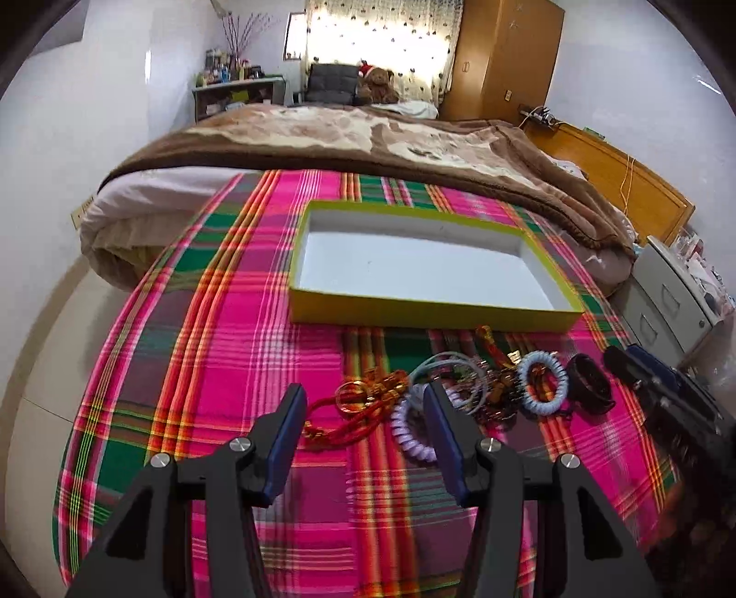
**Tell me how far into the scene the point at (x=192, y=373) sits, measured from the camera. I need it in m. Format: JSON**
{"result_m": 0.164}

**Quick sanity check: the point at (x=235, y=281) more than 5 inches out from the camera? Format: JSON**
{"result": true}

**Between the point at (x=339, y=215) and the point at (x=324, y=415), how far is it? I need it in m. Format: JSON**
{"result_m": 0.216}

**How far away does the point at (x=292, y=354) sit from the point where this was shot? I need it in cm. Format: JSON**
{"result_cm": 18.8}

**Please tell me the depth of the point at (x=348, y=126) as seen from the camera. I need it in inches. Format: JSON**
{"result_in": 38.4}

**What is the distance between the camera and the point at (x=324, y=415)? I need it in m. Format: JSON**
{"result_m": 0.164}

